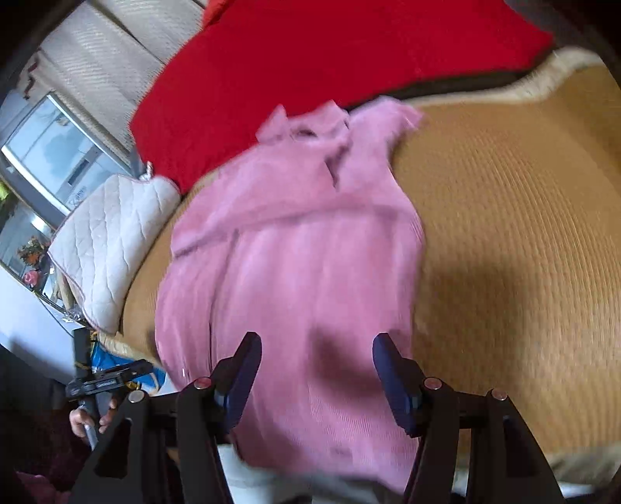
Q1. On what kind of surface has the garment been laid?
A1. A tan, ribbed fabric surface, like a sofa seat

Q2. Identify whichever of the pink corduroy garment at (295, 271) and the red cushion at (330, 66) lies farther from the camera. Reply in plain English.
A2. Of the two, the pink corduroy garment at (295, 271) and the red cushion at (330, 66), the farther is the red cushion.

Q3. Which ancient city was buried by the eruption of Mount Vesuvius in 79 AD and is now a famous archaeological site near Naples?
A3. The city was Pompeii.

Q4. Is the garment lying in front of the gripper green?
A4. No, it is pink.

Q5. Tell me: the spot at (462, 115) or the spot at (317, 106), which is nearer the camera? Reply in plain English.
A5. Comparing how far the spot at (462, 115) and the spot at (317, 106) are from the camera, the nearer is the spot at (462, 115).

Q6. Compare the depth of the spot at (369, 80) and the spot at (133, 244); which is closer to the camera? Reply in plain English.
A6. Between the spot at (369, 80) and the spot at (133, 244), the one closer to the camera is the spot at (369, 80).

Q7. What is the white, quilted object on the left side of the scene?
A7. It appears to be a quilted pad or cushion.

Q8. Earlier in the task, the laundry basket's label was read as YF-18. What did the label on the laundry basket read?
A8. YF-18

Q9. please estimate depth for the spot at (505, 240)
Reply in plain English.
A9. Measured from the camera, the spot at (505, 240) is 0.120 meters away.

